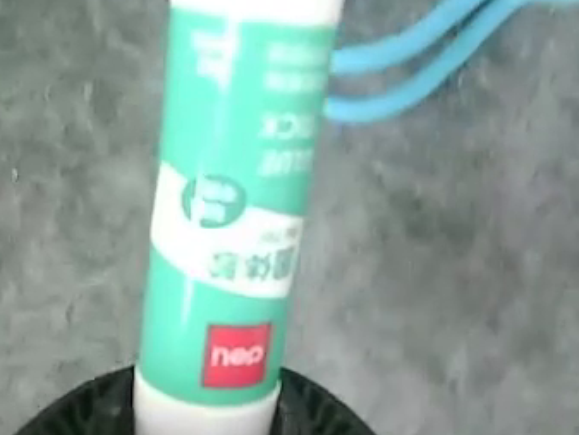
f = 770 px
<question>Please report the distance between the lens and the spot at [280, 24].</question>
<answer>~0.097 m</answer>
<question>How much distance separates the camera from the spot at [86, 191]?</question>
<answer>~0.201 m</answer>
<question>Which is further off, the spot at [86, 219] or the spot at [162, 346]?</question>
<answer>The spot at [86, 219]</answer>
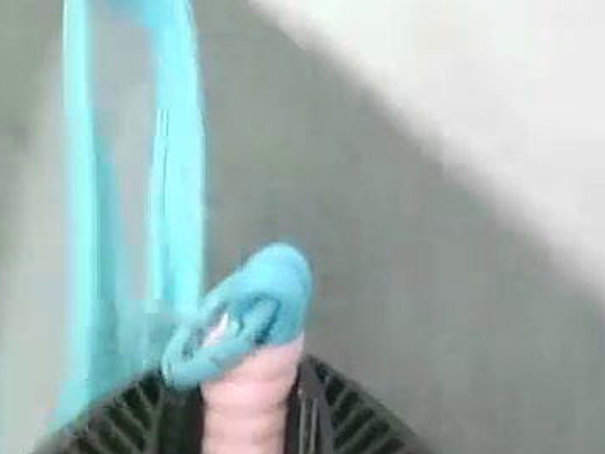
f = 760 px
<question>Please report the distance between the lens and the spot at [213, 45].</question>
<answer>~0.467 m</answer>
<question>How much distance separates the camera from the spot at [378, 181]?</question>
<answer>~0.457 m</answer>
<question>Which is further off, the spot at [383, 317] or the spot at [2, 332]?</question>
<answer>The spot at [383, 317]</answer>
